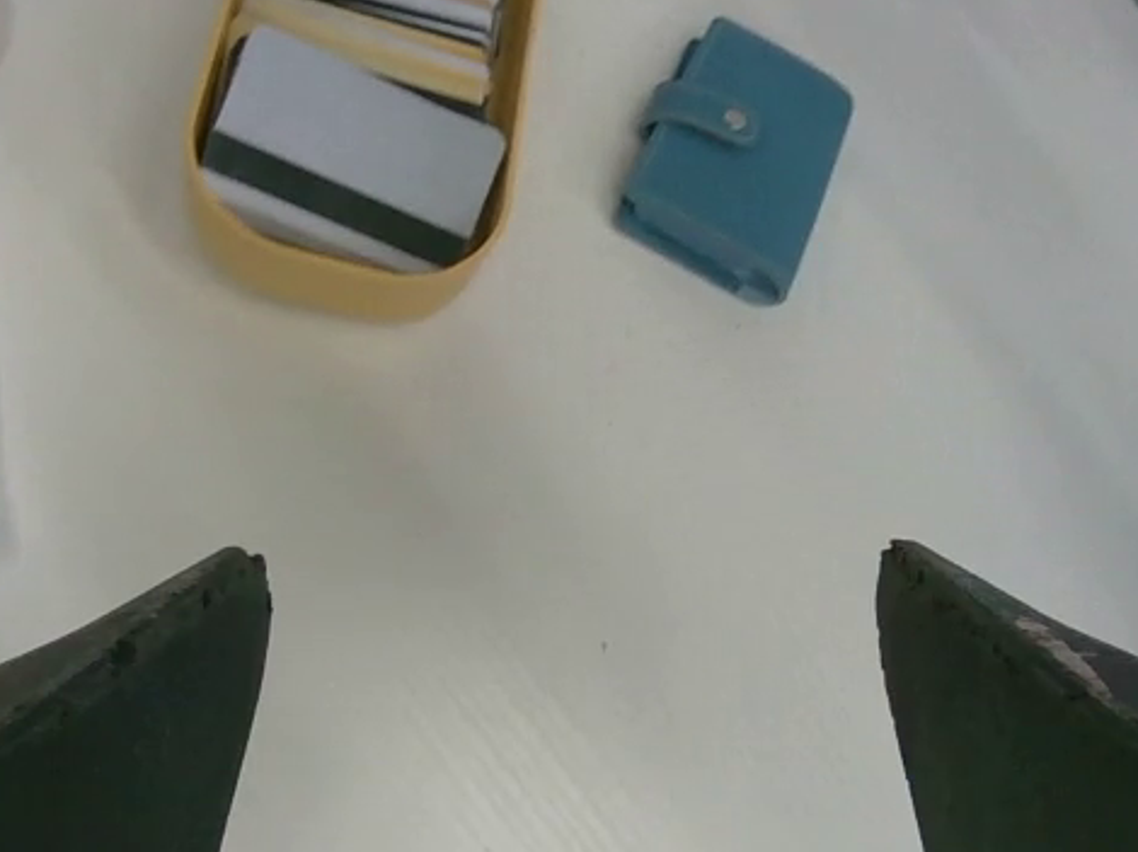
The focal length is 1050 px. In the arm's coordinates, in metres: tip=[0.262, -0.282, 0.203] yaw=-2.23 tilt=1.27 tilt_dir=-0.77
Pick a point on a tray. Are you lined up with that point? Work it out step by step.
Tray: at (369, 284)
Going straight down, the gripper lands at: (367, 716)
Gap right in the image ≈ -0.014 m
Gap up in the image ≈ 0.124 m
Image right, in the arm's axes = (cos(yaw), sin(yaw)) = (cos(-2.23), sin(-2.23)) = (-0.612, -0.790)
Image up, in the arm's axes = (-sin(yaw), cos(yaw)) = (0.790, -0.612)
Move = gap right × image right + gap up × image up = -0.014 × (-0.612, -0.790) + 0.124 × (0.790, -0.612) = (0.107, -0.065) m
New position = tip + move = (0.262, -0.282) + (0.107, -0.065) = (0.369, -0.347) m
Length of the move = √(0.107² + (-0.065)²) = 0.125 m
Lined up (within 0.02 m)? 0.125 ≥ 0.02, so no
